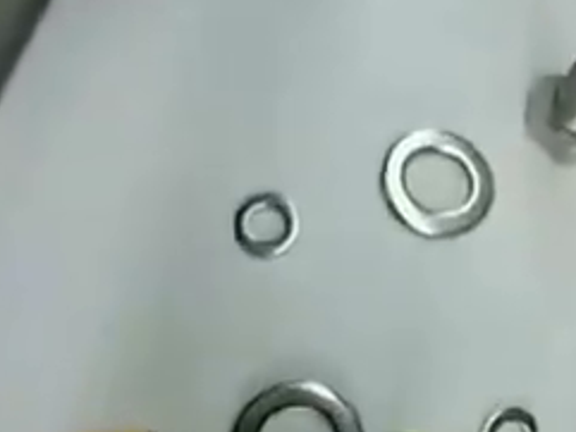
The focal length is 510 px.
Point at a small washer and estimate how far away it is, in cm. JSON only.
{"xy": [264, 204], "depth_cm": 15.2}
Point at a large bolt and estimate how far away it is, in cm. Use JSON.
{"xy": [572, 103], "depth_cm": 13.2}
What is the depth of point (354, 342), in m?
0.14
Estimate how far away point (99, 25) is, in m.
0.19
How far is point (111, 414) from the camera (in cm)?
13.4
